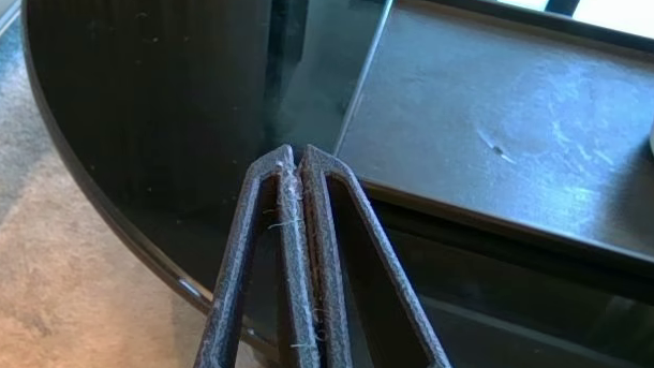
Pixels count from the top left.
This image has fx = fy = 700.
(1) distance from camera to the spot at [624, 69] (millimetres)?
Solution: 596
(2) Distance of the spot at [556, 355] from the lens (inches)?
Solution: 16.2
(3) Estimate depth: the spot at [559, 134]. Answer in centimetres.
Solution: 53.4
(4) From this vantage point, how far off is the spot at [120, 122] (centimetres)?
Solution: 48.3
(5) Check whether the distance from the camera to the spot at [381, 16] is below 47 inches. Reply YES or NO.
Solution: YES
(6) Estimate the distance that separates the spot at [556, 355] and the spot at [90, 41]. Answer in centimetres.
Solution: 39.9
